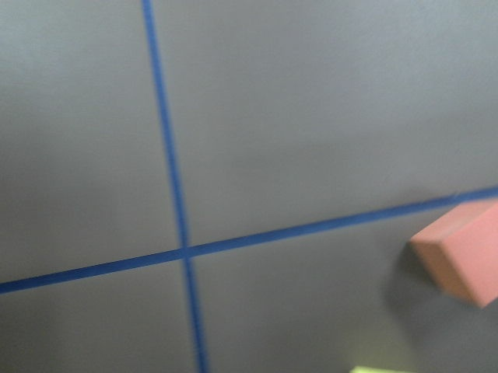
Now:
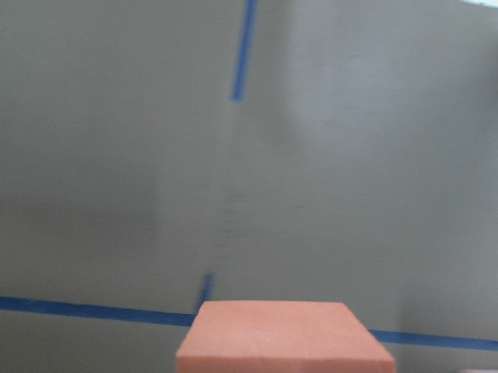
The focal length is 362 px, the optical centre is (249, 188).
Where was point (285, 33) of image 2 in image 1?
out of view
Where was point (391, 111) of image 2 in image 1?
out of view
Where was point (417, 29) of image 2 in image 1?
out of view
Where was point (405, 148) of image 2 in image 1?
out of view
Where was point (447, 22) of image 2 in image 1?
out of view
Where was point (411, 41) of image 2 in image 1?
out of view
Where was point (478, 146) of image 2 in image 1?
out of view
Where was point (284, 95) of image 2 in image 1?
out of view
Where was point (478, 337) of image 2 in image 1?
out of view
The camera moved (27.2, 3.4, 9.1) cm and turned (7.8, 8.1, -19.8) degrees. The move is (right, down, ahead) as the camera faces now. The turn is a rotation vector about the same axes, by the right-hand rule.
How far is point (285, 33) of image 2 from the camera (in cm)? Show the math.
In image 1: out of view, so can't triangulate
Depth ≈ 35.6 cm
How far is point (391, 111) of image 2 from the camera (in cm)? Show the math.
In image 1: out of view, so can't triangulate
Depth ≈ 36.0 cm
